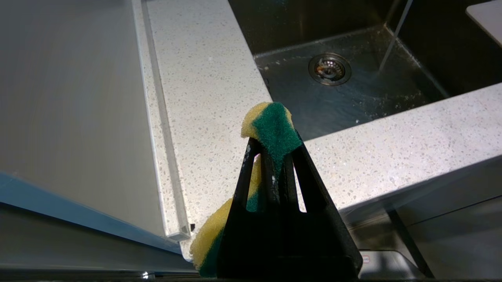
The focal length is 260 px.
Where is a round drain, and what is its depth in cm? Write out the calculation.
Location: (330, 71)
Endpoints: (308, 69), (350, 69)
Size in the image = 350 - 308 = 42 px
Actual size: about 11.3 cm
Depth = focal length * actual size / size in the image = 260 * 11.3 / 42 = 70.0 cm
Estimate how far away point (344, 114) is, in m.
0.608
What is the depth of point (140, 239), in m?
0.230
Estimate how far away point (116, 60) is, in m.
0.280
